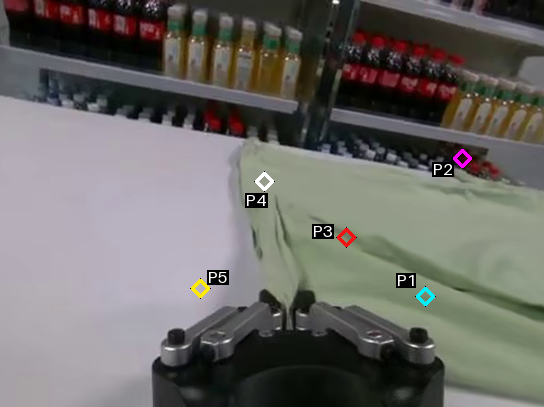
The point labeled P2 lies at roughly 56.5 in from the camera.
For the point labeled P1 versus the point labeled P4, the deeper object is the point labeled P4.
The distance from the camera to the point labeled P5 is 9.6 in.
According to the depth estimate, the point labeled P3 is 13.2 in from the camera.
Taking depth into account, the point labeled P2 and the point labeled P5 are 57.2 in apart.
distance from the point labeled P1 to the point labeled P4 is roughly 7.8 in
